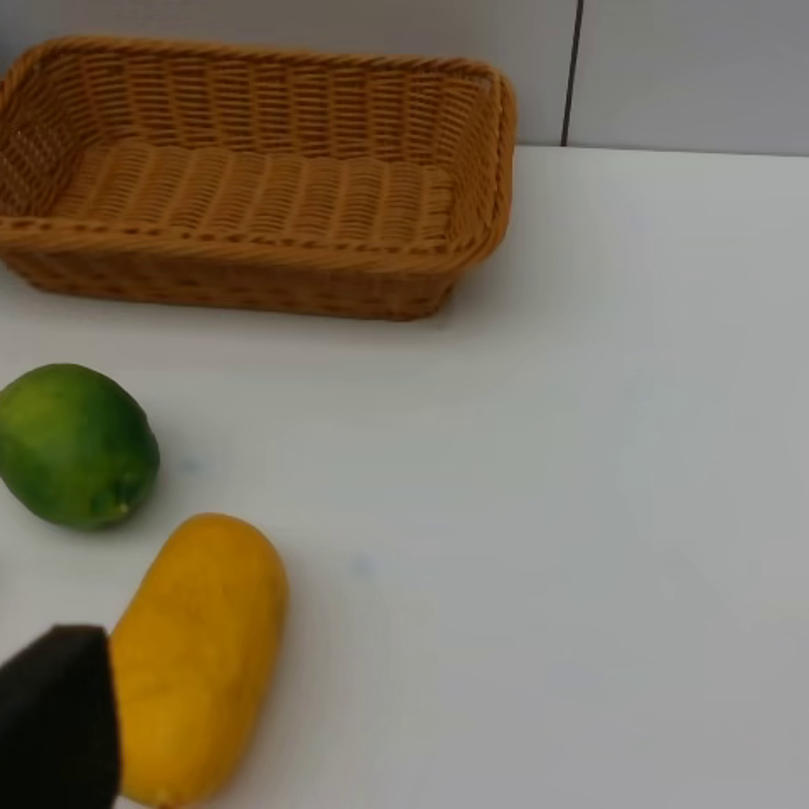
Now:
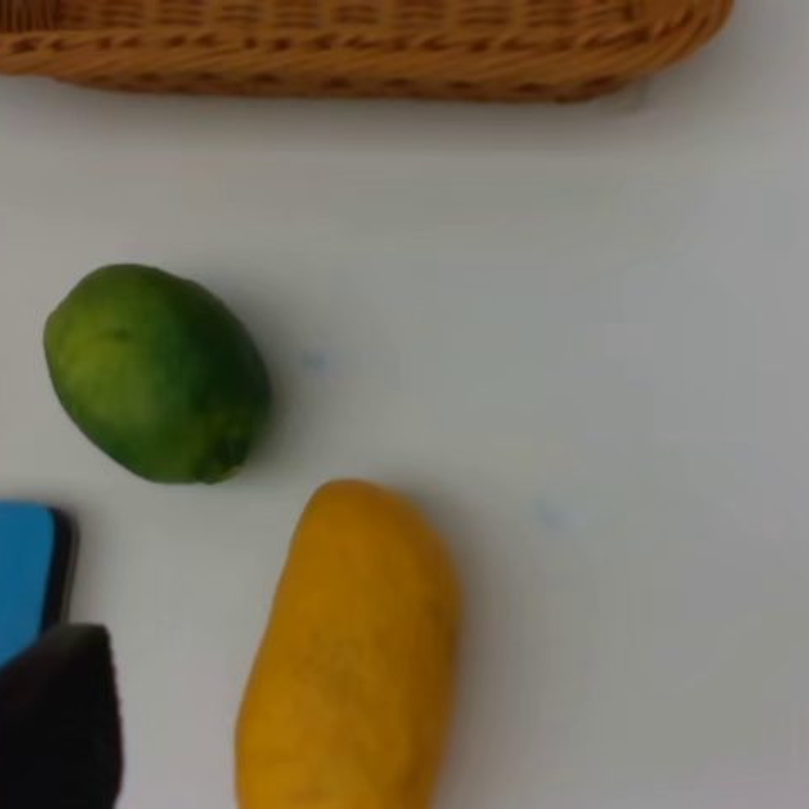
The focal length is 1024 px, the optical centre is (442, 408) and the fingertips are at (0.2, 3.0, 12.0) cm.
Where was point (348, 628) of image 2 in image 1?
[203, 581]
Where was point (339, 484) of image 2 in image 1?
[207, 514]
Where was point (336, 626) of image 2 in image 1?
[193, 580]
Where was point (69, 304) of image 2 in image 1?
[19, 380]
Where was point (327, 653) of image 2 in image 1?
[184, 596]
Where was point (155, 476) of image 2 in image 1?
[57, 511]
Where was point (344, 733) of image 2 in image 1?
[188, 650]
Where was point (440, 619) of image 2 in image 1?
[276, 590]
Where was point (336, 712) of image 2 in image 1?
[185, 633]
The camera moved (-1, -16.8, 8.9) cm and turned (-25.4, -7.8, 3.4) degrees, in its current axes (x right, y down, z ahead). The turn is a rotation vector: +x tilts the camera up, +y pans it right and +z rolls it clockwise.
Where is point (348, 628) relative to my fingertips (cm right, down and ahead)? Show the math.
In image 1: (203, 581)
Lens distortion: small
With the camera's turn undone = (203, 581) rotated by (25.4, 7.8, -3.4) degrees = (342, 129)
Shift in y = 129 − 628 = -499 px
Pixels from centre = 129 − 408 = -279 px
Depth = (focal length × move down − pixels from centre × move ahead) ÷ shift = (1024 × (-16.8) − (-279) × 8.9) ÷ (-499) = (-17203.2 − (-2483.1)) ÷ (-499) = -14720.1 ÷ (-499) = 29.5 cm
Right of the camera = (x − centre x) × depth ÷ focal length = (348 − 442) × 29.5 ÷ 1024 = -2.7 cm
Down from the camera = (y − centre y) × depth ÷ focal length = (628 − 408) × 29.5 ÷ 1024 = 6.3 cm
Offset = (right, down, depth) − fingertips = (-2.7, 6.3, 29.5) − (0.2, 3.0, 12.0) = (-2.9, 3.3, 17.5) cm
If I closed now, would that point be between the fingertips? no
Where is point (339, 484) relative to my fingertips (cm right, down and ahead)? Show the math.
In image 1: (207, 514)
Lens distortion: small
With the camera's turn undone = (207, 514) rotated by (25.4, 7.8, -3.4) degrees = (337, 58)
Shift in y = 58 − 484 = -426 px
Pixels from centre = 58 − 408 = -350 px
Depth = (focal length × move down − pixels from centre × move ahead) ÷ shift = (1024 × (-16.8) − (-350) × 8.9) ÷ (-426) = (-17203.2 − (-3115)) ÷ (-426) = -14088.2 ÷ (-426) = 33.1 cm
Right of the camera = (x − centre x) × depth ÷ focal length = (339 − 442) × 33.1 ÷ 1024 = -3.3 cm
Down from the camera = (y − centre y) × depth ÷ focal length = (484 − 408) × 33.1 ÷ 1024 = 2.5 cm
Offset = (right, down, depth) − fingertips = (-3.3, 2.5, 33.1) − (0.2, 3.0, 12.0) = (-3.5, -0.5, 21.1) cm
If I closed now, would that point be between the fingertips? no
